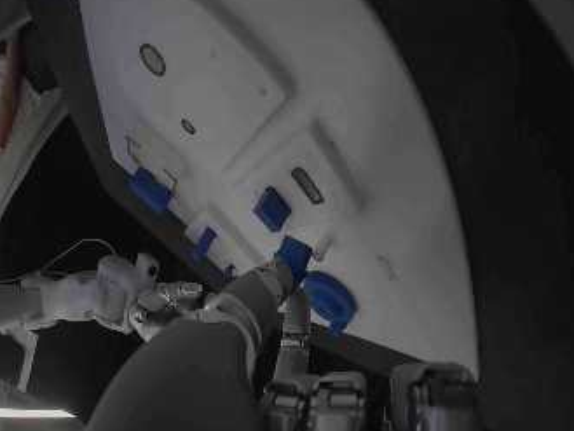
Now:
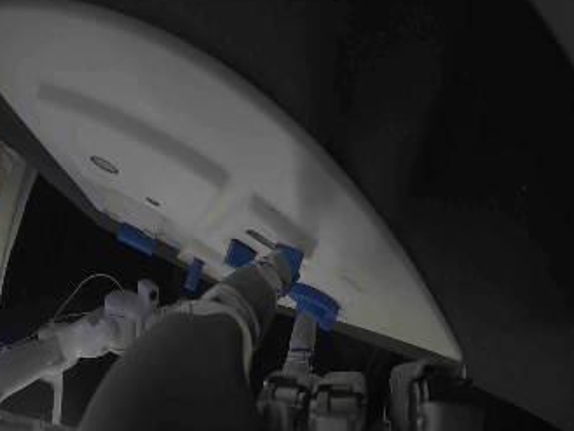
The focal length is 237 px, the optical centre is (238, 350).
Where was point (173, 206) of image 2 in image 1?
[211, 134]
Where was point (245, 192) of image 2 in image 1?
[306, 118]
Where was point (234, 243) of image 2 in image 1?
[268, 193]
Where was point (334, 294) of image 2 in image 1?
[356, 287]
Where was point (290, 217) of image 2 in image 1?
[347, 159]
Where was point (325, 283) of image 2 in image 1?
[350, 270]
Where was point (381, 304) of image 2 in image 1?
[411, 300]
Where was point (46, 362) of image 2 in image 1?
[23, 312]
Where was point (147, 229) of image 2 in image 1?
[165, 176]
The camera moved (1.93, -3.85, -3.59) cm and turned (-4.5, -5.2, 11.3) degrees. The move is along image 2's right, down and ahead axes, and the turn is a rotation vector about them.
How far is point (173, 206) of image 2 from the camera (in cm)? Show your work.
Match in image 1: (211, 134)
Lens distortion: too large to triangulate
Estimated depth ≈ 16.9 cm
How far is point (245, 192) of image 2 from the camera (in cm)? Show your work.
Match in image 1: (306, 118)
Lens distortion: too large to triangulate
Estimated depth ≈ 12.3 cm
